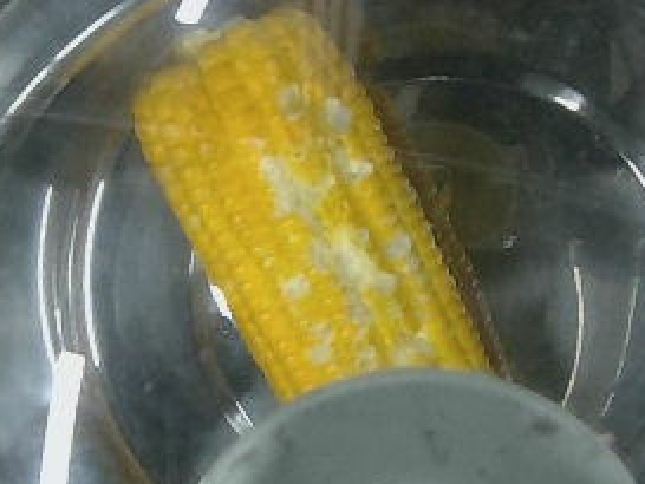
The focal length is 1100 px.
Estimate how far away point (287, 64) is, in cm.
23.0
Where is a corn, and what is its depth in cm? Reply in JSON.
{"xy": [270, 154], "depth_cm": 23.1}
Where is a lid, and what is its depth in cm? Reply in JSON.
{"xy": [12, 400], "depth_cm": 23.7}
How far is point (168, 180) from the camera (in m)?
0.238
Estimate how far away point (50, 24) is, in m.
0.202
